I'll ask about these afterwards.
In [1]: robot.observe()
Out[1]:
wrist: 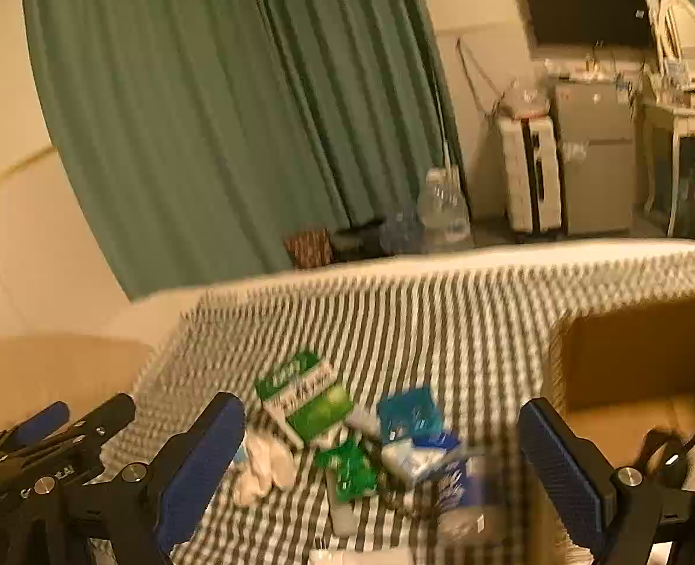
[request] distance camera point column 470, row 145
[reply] The camera sees point column 470, row 145 at a depth of 1.93m.
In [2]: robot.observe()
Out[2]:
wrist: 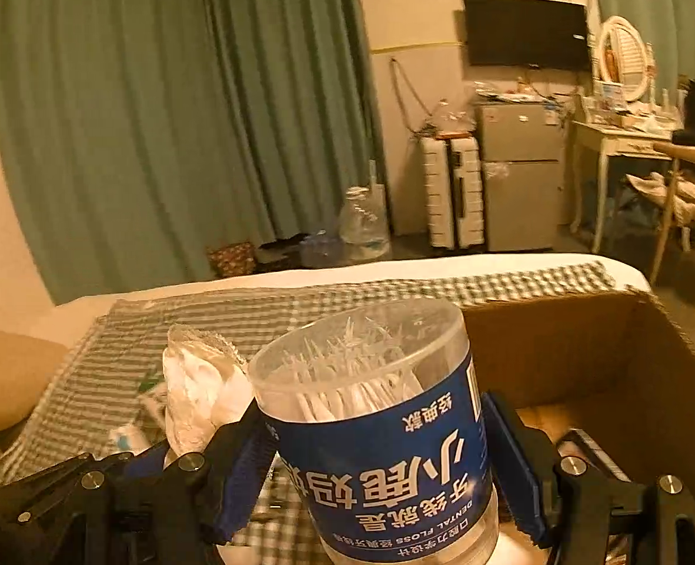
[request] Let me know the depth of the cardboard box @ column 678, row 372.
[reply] The distance between the lens and the cardboard box @ column 678, row 372 is 0.20m.
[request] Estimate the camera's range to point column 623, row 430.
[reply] Measured from the camera, point column 623, row 430 is 0.28m away.
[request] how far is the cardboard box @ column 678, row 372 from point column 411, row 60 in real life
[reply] As the crow flies, point column 411, row 60 to the cardboard box @ column 678, row 372 is 2.05m.
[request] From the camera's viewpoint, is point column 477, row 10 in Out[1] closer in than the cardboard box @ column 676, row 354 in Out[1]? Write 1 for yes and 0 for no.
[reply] 0
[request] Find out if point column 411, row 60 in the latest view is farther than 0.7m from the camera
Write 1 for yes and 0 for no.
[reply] 1
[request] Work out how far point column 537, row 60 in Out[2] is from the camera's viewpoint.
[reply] From the lens, point column 537, row 60 in Out[2] is about 1.53m away.
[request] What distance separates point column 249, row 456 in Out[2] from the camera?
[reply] Point column 249, row 456 in Out[2] has a depth from the camera of 0.08m.
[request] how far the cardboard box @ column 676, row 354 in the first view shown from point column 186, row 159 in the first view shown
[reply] The actual distance between the cardboard box @ column 676, row 354 in the first view shown and point column 186, row 159 in the first view shown is close to 1.55m.
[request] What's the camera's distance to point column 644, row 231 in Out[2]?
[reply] Point column 644, row 231 in Out[2] has a depth from the camera of 1.20m.
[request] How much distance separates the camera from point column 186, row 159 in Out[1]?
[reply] The camera's distance to point column 186, row 159 in Out[1] comes out to 1.31m.
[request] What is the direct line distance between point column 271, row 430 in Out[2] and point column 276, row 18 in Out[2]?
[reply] The real-world distance between point column 271, row 430 in Out[2] and point column 276, row 18 in Out[2] is approximately 2.41m.
